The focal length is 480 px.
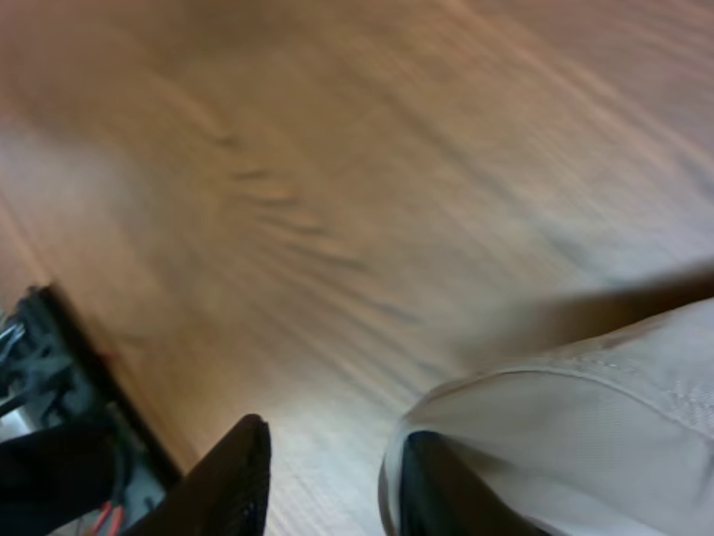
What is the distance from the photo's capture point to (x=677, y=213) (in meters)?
0.25

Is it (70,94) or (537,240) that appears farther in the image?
(70,94)

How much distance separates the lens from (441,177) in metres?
0.29

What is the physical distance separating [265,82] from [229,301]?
15.5 centimetres

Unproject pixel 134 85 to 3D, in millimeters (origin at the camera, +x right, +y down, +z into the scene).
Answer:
(-177, -145, 373)

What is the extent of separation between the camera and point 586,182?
264mm

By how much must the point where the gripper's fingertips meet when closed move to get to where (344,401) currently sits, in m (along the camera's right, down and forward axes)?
(-0.003, 0.049, 0.210)

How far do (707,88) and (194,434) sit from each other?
0.37 metres

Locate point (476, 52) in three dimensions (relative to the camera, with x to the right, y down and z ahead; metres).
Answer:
(0.070, -0.126, 0.285)

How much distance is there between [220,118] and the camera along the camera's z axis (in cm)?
34.4

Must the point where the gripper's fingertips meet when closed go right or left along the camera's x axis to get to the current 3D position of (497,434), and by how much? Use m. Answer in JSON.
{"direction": "right", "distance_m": 0.082}

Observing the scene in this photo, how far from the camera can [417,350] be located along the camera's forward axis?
0.29 meters

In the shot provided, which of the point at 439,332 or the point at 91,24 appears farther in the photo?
the point at 91,24

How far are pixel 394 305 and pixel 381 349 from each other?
1.10 inches

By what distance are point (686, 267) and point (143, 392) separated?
1.174 ft

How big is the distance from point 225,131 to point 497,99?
0.610 ft

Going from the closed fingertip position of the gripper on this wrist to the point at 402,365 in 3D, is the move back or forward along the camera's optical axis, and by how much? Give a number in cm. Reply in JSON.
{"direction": "forward", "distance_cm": 19.9}

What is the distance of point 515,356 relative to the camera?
27.3 cm

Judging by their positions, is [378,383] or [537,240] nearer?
[537,240]

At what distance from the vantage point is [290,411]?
0.32 metres

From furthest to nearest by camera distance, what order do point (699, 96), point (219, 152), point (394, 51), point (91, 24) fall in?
point (91, 24), point (219, 152), point (394, 51), point (699, 96)

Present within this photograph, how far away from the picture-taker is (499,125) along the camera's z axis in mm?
280

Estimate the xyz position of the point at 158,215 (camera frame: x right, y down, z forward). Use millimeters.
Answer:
(-152, -40, 360)

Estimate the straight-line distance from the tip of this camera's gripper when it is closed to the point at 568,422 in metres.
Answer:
0.20

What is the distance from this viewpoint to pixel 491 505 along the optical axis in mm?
61

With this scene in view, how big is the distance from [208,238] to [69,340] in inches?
5.58

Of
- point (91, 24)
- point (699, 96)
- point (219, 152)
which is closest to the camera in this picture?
point (699, 96)
